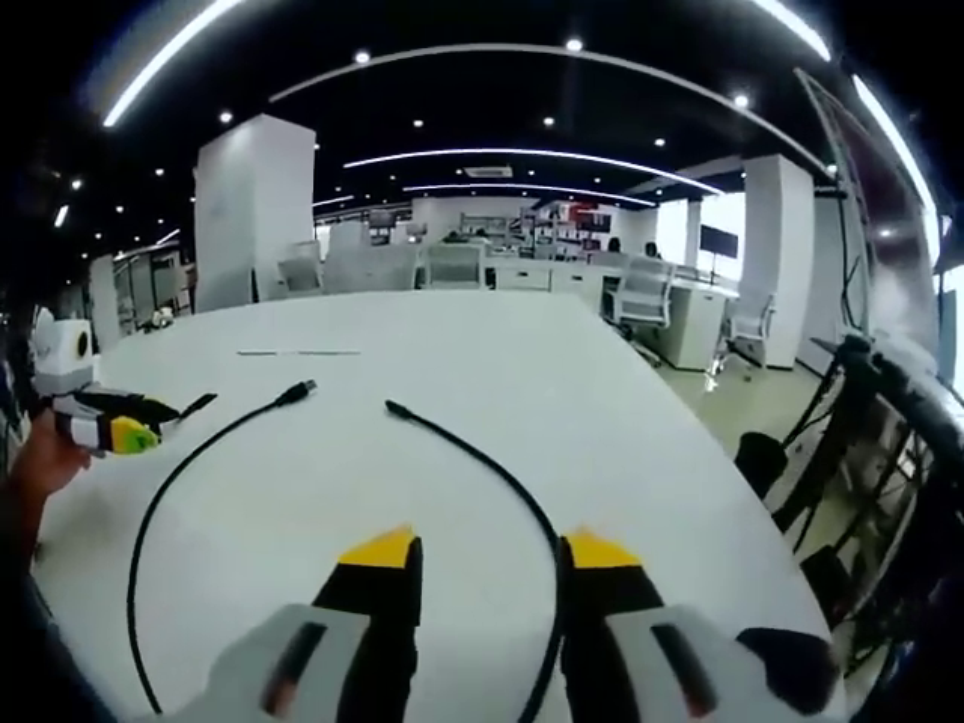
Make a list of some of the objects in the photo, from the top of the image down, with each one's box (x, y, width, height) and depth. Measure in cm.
black computer monitor: [369, 209, 27, 20]; 478.4 cm
black computer monitor: [575, 212, 37, 21]; 469.3 cm
black computer monitor: [699, 224, 41, 35]; 301.3 cm
white office chair: [277, 239, 44, 59]; 227.8 cm
white office chair: [423, 244, 62, 45]; 219.4 cm
white office chair: [322, 244, 97, 51]; 108.6 cm
white office chair: [613, 256, 63, 110]; 221.7 cm
white desk: [485, 256, 75, 36]; 224.8 cm
white desk: [643, 279, 95, 92]; 220.3 cm
white desk: [36, 291, 792, 432]; 16.2 cm
black cable: [127, 381, 188, 334]; 32.7 cm

